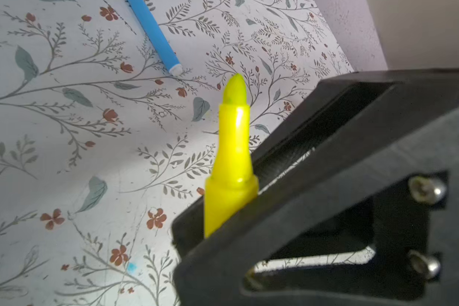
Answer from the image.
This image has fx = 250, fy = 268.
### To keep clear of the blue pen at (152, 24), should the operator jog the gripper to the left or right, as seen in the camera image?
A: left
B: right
B: right

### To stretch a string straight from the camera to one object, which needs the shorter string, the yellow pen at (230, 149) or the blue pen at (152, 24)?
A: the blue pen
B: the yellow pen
B: the yellow pen

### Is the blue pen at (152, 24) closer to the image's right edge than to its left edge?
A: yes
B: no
B: no

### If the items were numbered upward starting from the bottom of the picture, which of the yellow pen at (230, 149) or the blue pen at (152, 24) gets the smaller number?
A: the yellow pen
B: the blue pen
A: the yellow pen

